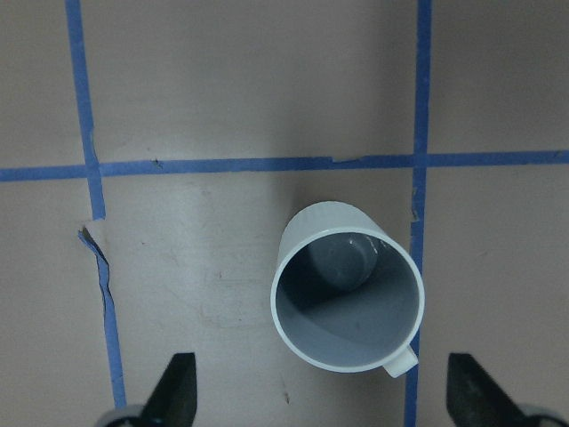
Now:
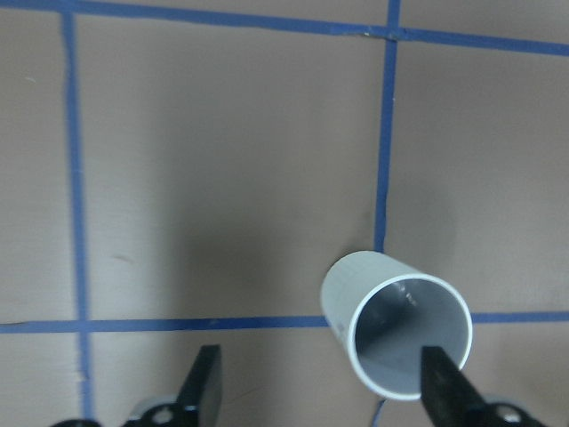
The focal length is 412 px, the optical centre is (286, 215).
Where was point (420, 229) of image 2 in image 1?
out of view
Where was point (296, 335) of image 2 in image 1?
out of view
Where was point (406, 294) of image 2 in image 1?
out of view
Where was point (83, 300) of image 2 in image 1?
[424, 131]
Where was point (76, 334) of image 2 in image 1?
[415, 170]
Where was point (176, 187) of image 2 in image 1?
out of view
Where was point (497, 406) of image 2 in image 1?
on the gripper
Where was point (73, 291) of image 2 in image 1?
[415, 121]
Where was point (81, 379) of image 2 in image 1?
[416, 220]
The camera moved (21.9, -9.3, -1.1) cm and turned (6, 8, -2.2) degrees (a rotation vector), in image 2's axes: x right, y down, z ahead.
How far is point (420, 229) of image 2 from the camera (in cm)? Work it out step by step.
Same point in image 1: out of view, so can't triangulate
Depth ≈ 35.6 cm
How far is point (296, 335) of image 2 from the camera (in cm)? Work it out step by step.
Same point in image 1: out of view, so can't triangulate
Depth ≈ 35.2 cm
